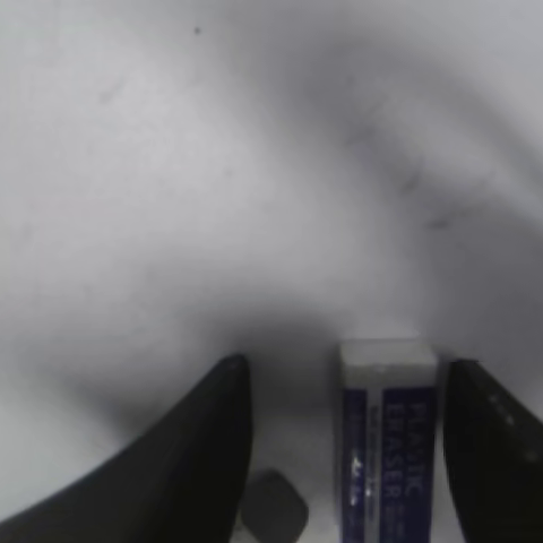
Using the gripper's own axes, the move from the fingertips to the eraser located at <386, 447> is 0.008 metres to the right, 0.006 metres down and 0.003 metres back.
